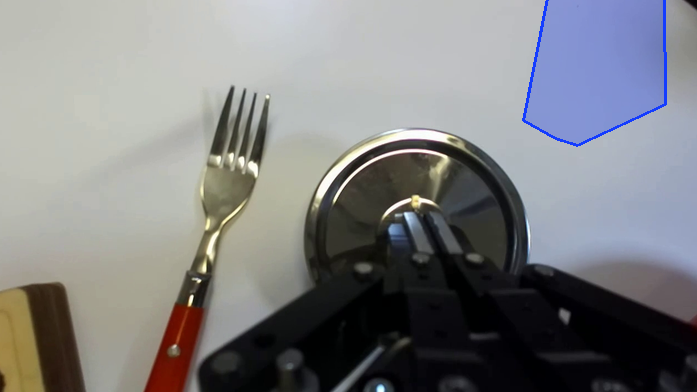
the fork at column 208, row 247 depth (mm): 201
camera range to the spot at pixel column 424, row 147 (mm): 191
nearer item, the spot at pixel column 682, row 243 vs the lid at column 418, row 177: lid at column 418, row 177
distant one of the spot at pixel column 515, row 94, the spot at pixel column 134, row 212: spot at pixel column 515, row 94
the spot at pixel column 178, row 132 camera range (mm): 215
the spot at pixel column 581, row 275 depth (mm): 224
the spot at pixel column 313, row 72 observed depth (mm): 232
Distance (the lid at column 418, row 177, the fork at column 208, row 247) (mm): 109
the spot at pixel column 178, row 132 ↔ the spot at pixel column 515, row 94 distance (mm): 195
